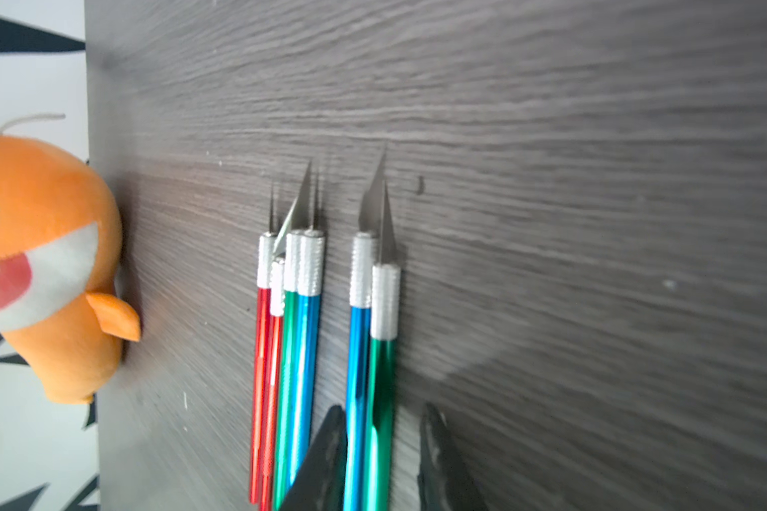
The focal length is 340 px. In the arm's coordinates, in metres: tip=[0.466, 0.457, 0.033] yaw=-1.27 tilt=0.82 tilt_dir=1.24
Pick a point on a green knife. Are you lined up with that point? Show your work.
Green knife: pixel (382, 371)
Spot straight below the gripper: (394, 417)
Error right in the picture ≈ -0.005 m
Error up in the picture ≈ 0.012 m
Picture right, in the arm's axes = (cos(yaw), sin(yaw)) = (cos(-1.27), sin(-1.27)) = (0.296, -0.955)
Picture up, in the arm's axes = (-sin(yaw), cos(yaw)) = (0.955, 0.296)
Move = error right × picture right + error up × picture up = -0.005 × (0.296, -0.955) + 0.012 × (0.955, 0.296) = (0.010, 0.008) m
Goal = tip + move = (0.466, 0.457) + (0.010, 0.008) = (0.476, 0.465) m
Length of the move = √(0.010² + 0.008²) = 0.013 m
Lined up (within 0.02 m)? 0.013 < 0.02, so yes
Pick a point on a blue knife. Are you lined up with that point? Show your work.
Blue knife: pixel (357, 394)
Spot straight below the gripper: (394, 417)
Error right in the picture ≈ -0.011 m
Error up in the picture ≈ 0.005 m
Picture right, in the arm's axes = (cos(yaw), sin(yaw)) = (cos(-1.27), sin(-1.27)) = (0.296, -0.955)
Picture up, in the arm's axes = (-sin(yaw), cos(yaw)) = (0.955, 0.296)
Move = error right × picture right + error up × picture up = -0.011 × (0.296, -0.955) + 0.005 × (0.955, 0.296) = (0.002, 0.012) m
Goal = tip + move = (0.466, 0.457) + (0.002, 0.012) = (0.468, 0.469) m
Length of the move = √(0.002² + 0.012²) = 0.012 m
Lined up (within 0.02 m)? 0.012 < 0.02, so yes
